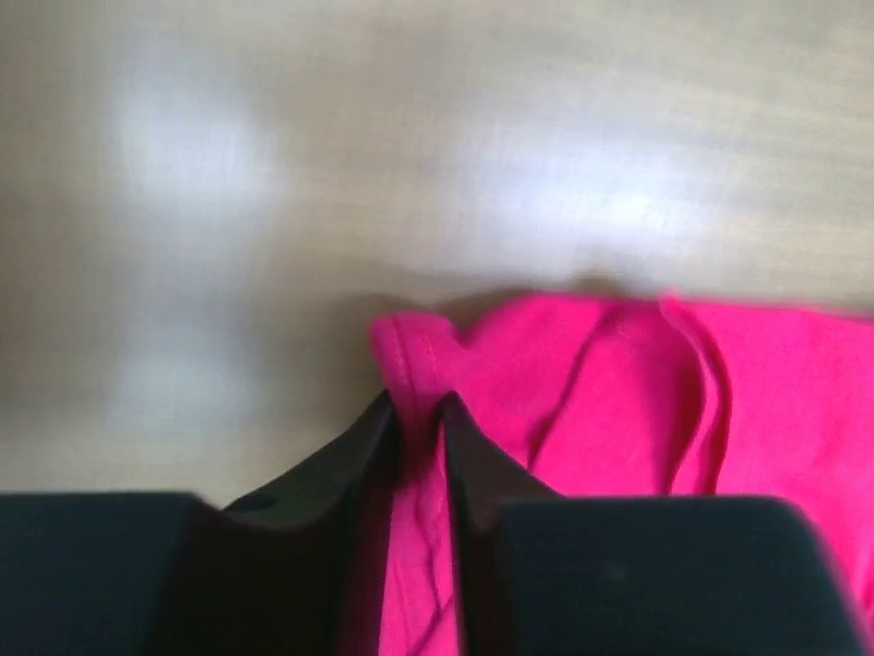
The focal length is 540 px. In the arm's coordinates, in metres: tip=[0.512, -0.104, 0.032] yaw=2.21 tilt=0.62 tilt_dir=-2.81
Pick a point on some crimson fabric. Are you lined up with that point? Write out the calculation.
Crimson fabric: pixel (615, 397)
Going straight down, the gripper lands at: (417, 401)
Gap right in the picture ≈ 0.060 m
Gap up in the picture ≈ -0.003 m
Picture right, in the arm's axes = (cos(yaw), sin(yaw)) = (cos(2.21), sin(2.21)) = (-0.597, 0.803)
Picture up, in the arm's axes = (-sin(yaw), cos(yaw)) = (-0.803, -0.597)
Move = gap right × picture right + gap up × picture up = 0.060 × (-0.597, 0.803) + (-0.003) × (-0.803, -0.597) = (-0.033, 0.050) m
Goal = tip + move = (0.512, -0.104) + (-0.033, 0.050) = (0.479, -0.054) m
Distance to move = √((-0.033)² + 0.050²) = 0.060 m
Lined up (within 0.02 m)? 0.060 ≥ 0.02, so no
